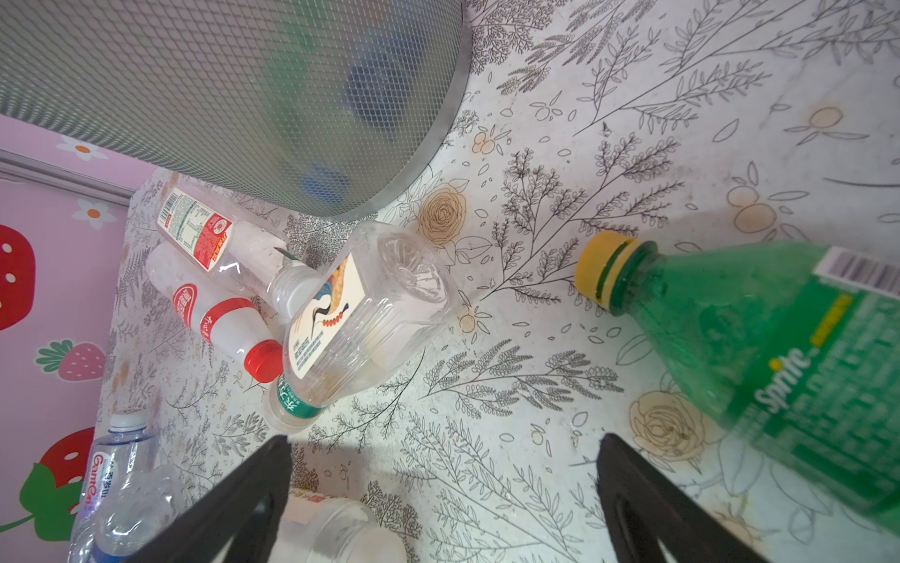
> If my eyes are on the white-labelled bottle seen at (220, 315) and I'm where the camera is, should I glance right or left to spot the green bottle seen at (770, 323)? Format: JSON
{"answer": "right"}
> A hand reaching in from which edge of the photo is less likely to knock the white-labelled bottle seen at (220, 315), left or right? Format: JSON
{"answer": "right"}
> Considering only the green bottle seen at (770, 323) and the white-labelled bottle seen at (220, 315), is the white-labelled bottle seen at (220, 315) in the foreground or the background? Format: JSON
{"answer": "the background"}
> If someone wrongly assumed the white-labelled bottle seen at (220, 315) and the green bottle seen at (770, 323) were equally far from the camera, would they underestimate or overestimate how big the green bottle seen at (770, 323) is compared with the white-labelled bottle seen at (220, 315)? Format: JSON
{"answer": "overestimate"}
